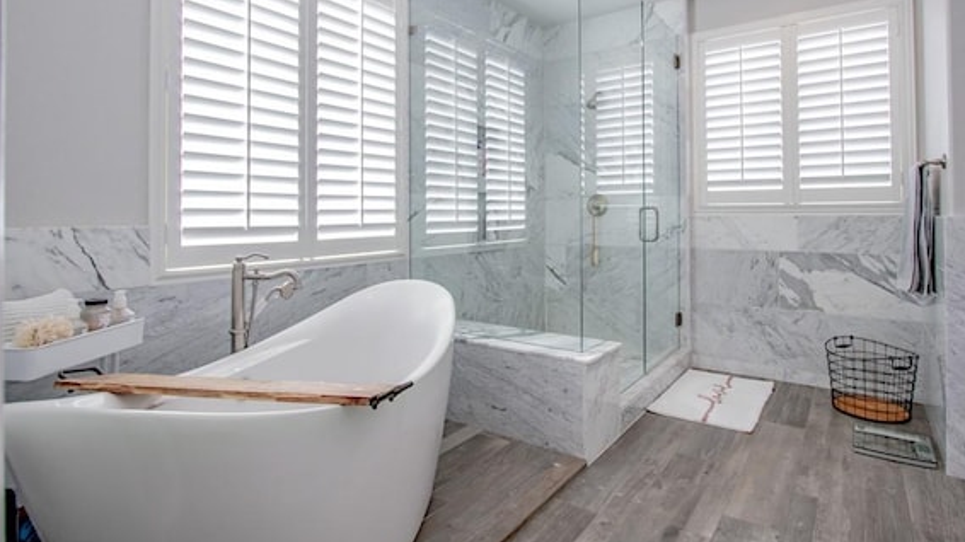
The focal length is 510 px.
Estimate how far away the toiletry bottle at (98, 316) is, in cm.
146.5
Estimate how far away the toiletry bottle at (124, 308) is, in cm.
154.1
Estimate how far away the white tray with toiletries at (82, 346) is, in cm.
133.0
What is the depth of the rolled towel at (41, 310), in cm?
140.1
